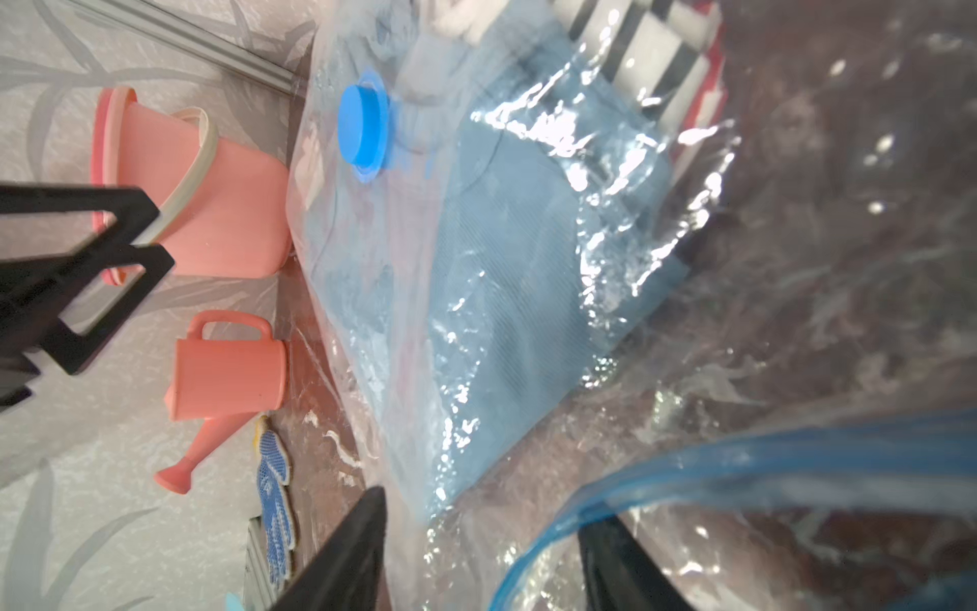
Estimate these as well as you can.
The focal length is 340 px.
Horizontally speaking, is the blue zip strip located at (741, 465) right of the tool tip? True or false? True
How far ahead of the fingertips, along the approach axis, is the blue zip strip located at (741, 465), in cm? 0.6 cm
